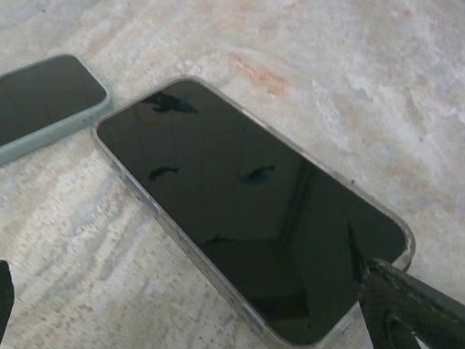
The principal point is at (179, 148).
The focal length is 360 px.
Along the camera axes (x right, y up, z forward), how far is the black rectangular phone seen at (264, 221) from the camera in each direction? Give signed values in inches.

(1.4, -1.2, 5.9)

